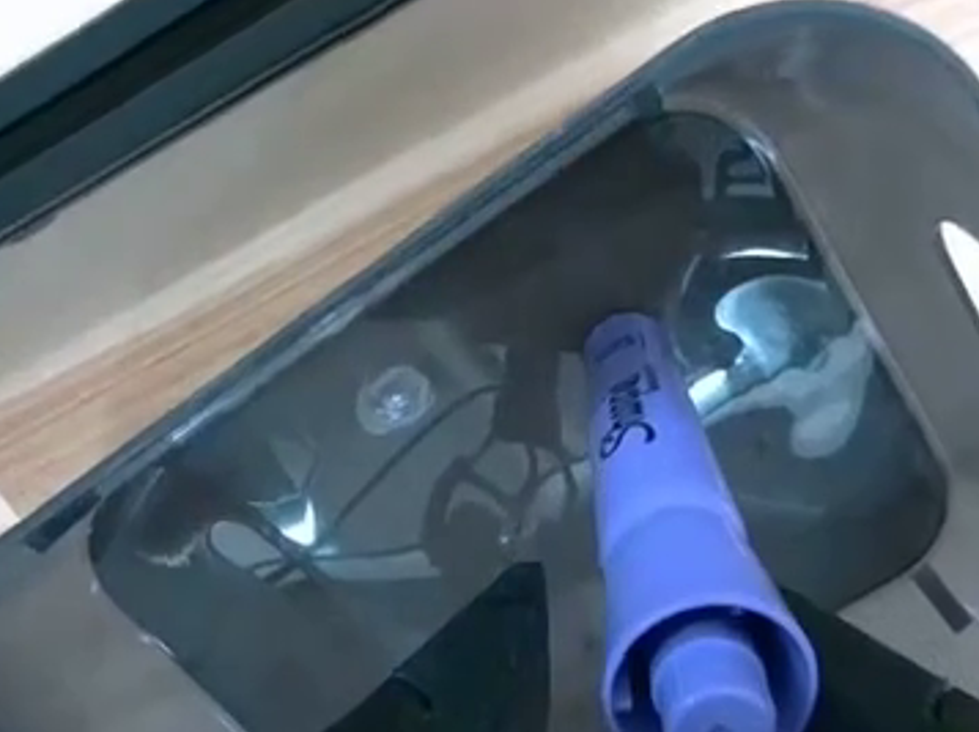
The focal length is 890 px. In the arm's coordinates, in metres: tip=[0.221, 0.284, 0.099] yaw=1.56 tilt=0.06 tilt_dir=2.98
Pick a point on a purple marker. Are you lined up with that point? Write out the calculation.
Purple marker: at (643, 475)
Where the gripper would land: (652, 609)
Error right in the picture ≈ -0.001 m
Error up in the picture ≈ 0.017 m
Picture right, in the arm's axes = (cos(yaw), sin(yaw)) = (cos(1.56), sin(1.56)) = (0.011, 1.000)
Picture up, in the arm's axes = (-sin(yaw), cos(yaw)) = (-1.000, 0.011)
Move = error right × picture right + error up × picture up = -0.001 × (0.011, 1.000) + 0.017 × (-1.000, 0.011) = (-0.017, -0.001) m
Target = tip + move = (0.221, 0.284) + (-0.017, -0.001) = (0.204, 0.283) m
Length of the move = √((-0.017)² + (-0.001)²) = 0.017 m
Lined up (within 0.02 m)? 0.017 < 0.02, so yes
